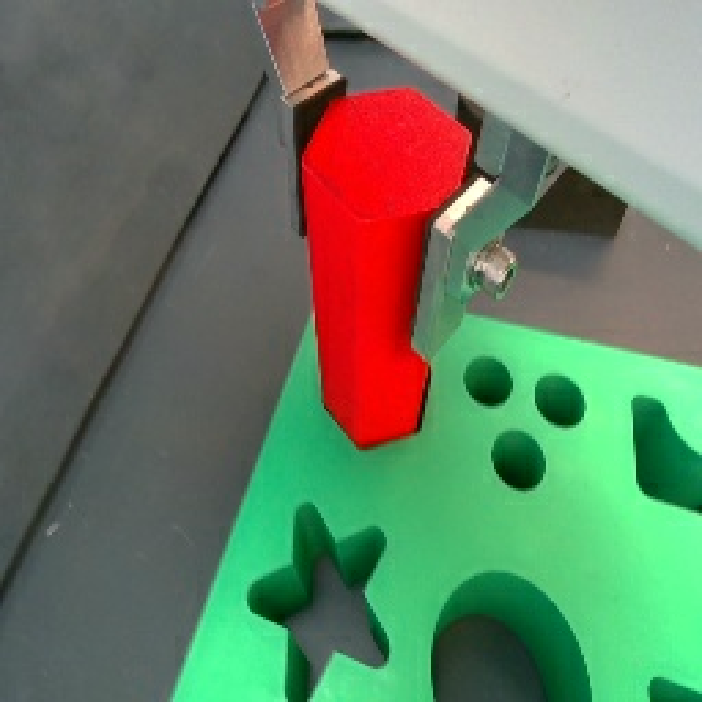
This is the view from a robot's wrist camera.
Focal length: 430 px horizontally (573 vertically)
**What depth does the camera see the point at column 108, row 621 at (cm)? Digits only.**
21.6

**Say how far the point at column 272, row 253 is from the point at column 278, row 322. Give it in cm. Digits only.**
5.4

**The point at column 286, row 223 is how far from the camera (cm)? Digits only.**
34.8

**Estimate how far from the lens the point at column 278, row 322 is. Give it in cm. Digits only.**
29.9

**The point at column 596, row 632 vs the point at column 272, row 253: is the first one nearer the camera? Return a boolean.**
True

